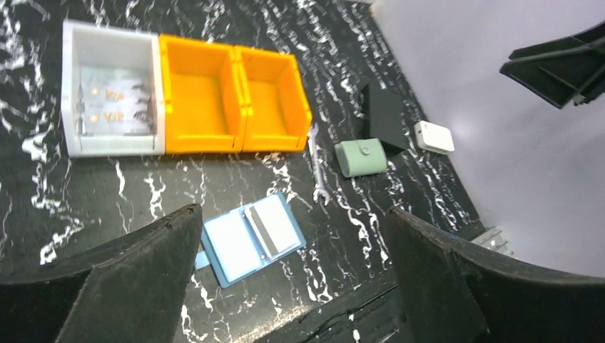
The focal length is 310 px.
**How far forward of the tool tip is the holder at <229, 242>, along the tool axis? No need to be exact.**
0.14 meters

**Identify whether the card at <274, 224> is left or right of the gripper in the image.**
left

**The gripper must shift which way to line up with the holder at <229, 242>, left or right?**
left

